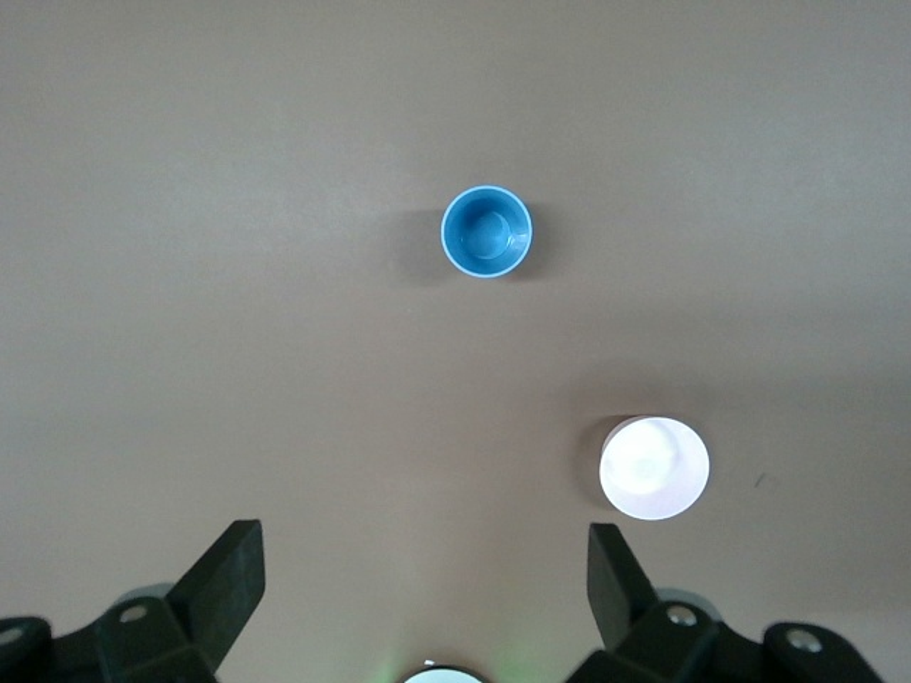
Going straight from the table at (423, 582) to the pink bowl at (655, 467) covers 31.1 centimetres.
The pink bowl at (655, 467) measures 12.1 centimetres across.
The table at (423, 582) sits 67.4 centimetres from the camera.
